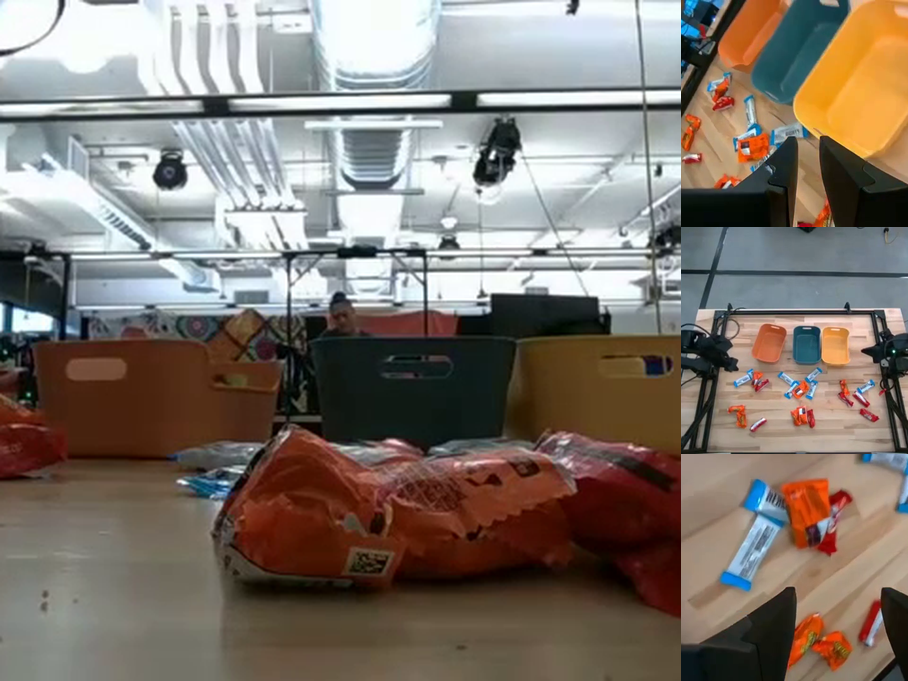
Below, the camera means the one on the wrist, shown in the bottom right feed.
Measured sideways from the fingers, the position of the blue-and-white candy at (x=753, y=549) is 0.08 m left.
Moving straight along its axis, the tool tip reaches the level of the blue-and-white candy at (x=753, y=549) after 0.15 m.
